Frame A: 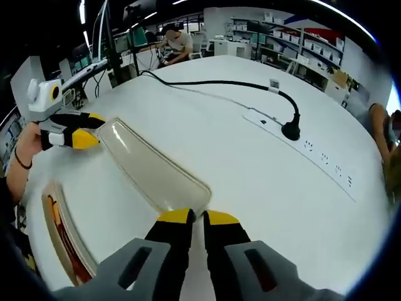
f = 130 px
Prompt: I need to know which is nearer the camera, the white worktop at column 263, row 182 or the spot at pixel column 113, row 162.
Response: white worktop at column 263, row 182

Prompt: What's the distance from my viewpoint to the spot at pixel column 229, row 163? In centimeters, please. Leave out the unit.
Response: 15.8

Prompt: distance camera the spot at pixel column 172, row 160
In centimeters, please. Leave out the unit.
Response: 16.3

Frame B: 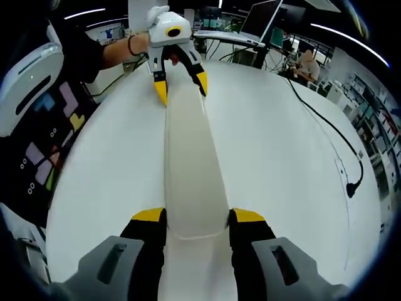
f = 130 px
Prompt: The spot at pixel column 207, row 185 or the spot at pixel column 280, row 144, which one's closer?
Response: spot at pixel column 207, row 185

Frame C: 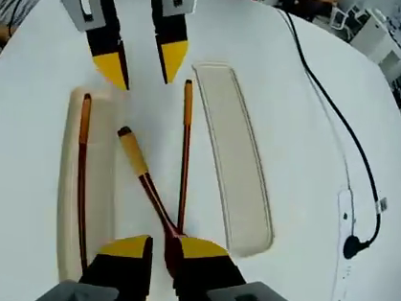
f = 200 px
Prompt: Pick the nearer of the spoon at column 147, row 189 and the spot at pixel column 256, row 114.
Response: spoon at column 147, row 189

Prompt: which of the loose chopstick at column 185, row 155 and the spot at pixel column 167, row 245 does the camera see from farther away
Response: loose chopstick at column 185, row 155

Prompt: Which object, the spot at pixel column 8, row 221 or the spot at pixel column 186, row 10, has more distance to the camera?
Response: spot at pixel column 8, row 221

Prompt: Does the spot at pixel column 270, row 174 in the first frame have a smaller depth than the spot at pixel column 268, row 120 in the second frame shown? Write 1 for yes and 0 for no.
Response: 1

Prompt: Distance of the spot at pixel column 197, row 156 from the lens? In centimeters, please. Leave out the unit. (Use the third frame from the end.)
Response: 16.8

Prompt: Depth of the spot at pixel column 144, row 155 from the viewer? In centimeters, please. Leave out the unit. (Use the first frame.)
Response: 17.0

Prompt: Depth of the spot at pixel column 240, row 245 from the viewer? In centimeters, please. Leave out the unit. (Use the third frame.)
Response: 19.6

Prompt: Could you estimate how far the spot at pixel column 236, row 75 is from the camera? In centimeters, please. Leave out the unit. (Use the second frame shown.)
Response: 35.6

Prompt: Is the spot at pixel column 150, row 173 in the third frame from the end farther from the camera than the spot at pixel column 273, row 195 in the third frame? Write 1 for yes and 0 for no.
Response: 0

